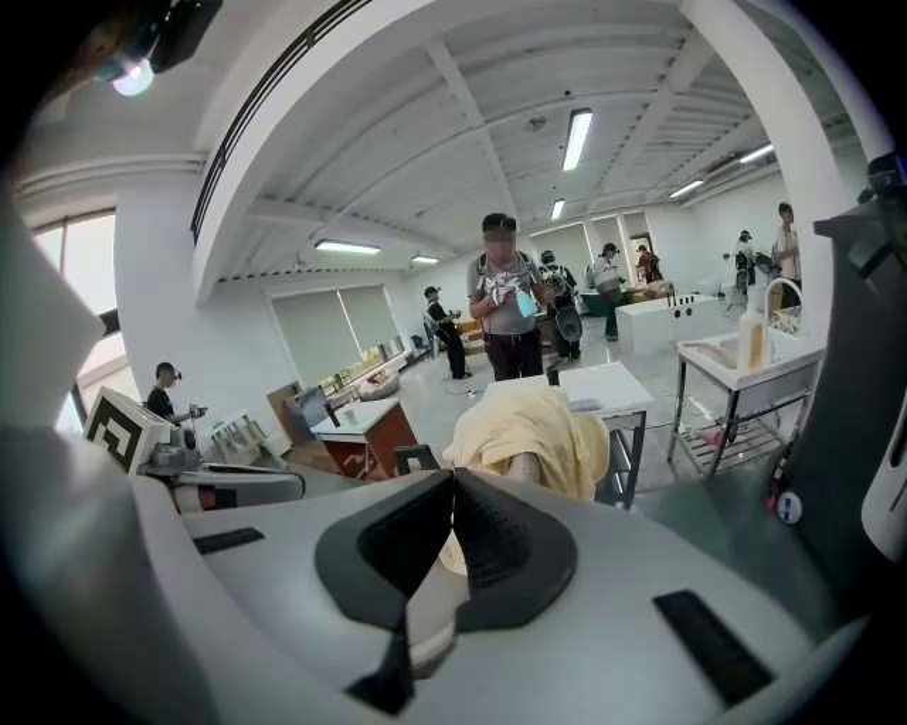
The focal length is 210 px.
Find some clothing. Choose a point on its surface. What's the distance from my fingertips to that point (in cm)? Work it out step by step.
Where the fingertips would meet: at (442, 463), depth: about 10.7 cm
Clothing: at (515, 356), depth: about 138.3 cm
Forward = object depth - fingertip depth = 138.3 - 10.7 = 127.6 cm
Right of the fingertips: about 40.2 cm
Down from the fingertips: about -9.6 cm
Distance = sqrt(forward^2 + right^2 + down^2) = sqrt(127.6^2 + 40.2^2 + (-9.6)^2) = 134.1 cm
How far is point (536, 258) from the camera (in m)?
4.976
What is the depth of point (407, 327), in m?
6.207
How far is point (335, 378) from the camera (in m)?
4.021
